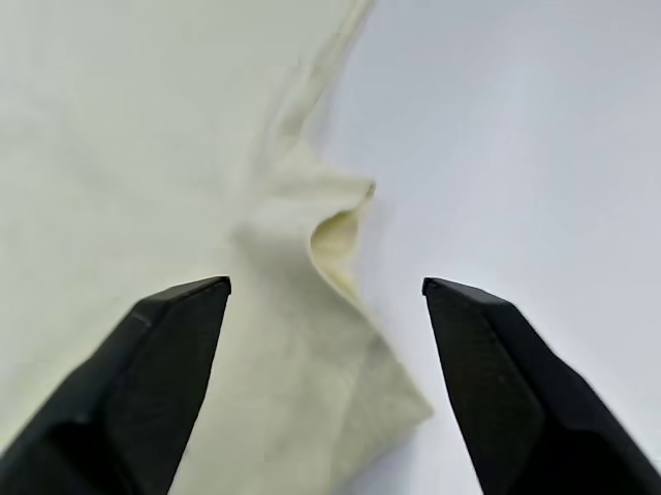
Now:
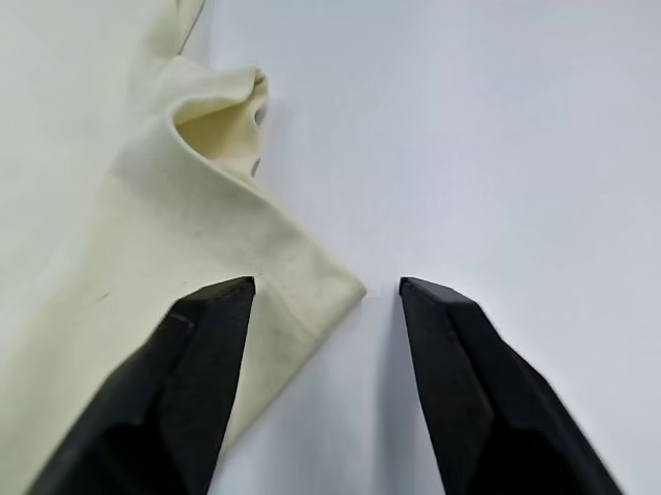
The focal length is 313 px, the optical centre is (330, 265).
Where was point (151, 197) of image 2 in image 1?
[249, 261]
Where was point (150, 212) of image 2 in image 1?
[244, 273]
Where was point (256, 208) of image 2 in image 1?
[338, 302]
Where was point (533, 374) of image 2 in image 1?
on the gripper
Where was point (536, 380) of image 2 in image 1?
on the gripper
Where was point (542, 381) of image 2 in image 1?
on the gripper
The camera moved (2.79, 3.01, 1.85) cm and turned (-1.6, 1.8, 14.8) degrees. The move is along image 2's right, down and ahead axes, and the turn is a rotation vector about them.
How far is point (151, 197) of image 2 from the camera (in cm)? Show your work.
Same point in image 1: (249, 261)
Lens distortion: small
Corrected for the turn = (249, 261) rotated by (1.6, -1.8, -14.8) degrees = (239, 275)
Parallax in x = 239 - 151 = 88 px
Pixels from centre = 239 - 330 = -91 px
Depth = (focal length × move right - pixels from centre × move ahead) / parallax = (313 × 2.79 - (-91) × 1.85) / 88 = (873.27 - (-168.35)) / 88 = 1041.62 / 88 = 11.8 cm
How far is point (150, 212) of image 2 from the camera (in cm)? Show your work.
Same point in image 1: (244, 273)
Lens distortion: small
Corrected for the turn = (244, 273) rotated by (1.6, -1.8, -14.8) degrees = (237, 288)
Parallax in x = 237 - 150 = 87 px
Pixels from centre = 237 - 330 = -93 px
Depth = (focal length × move right - pixels from centre × move ahead) / parallax = (313 × 2.79 - (-93) × 1.85) / 87 = (873.27 - (-172.05)) / 87 = 1045.32 / 87 = 12.0 cm
